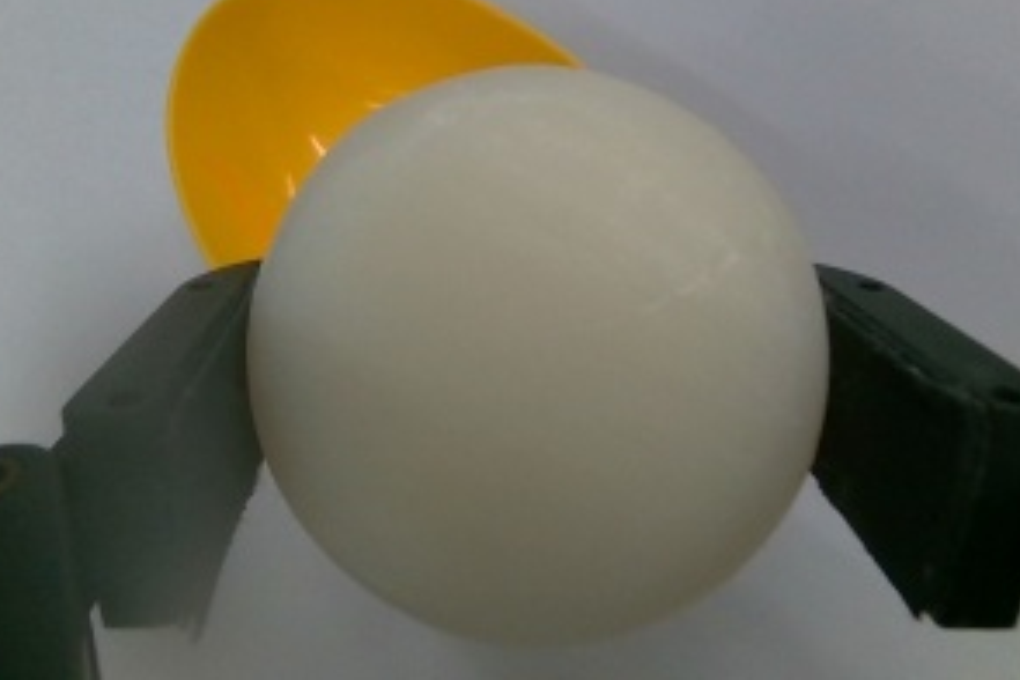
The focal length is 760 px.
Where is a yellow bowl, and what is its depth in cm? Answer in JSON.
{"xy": [324, 39], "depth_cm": 15.8}
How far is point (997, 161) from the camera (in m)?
0.173
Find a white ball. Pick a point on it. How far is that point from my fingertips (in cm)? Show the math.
Where the fingertips would meet: pixel (519, 321), depth ≈ 11.2 cm
White ball: pixel (539, 352), depth ≈ 6.6 cm
Ahead = object depth - fingertip depth = 6.6 - 11.2 = -4.6 cm
Right of the fingertips ≈ -0.2 cm
Down from the fingertips ≈ -0.1 cm
Distance = √(ahead² + right² + down²) = √((-4.6)² + (-0.2)² + (-0.1)²) = 4.6 cm
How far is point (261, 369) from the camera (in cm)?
7.7
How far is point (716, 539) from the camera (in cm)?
7.0
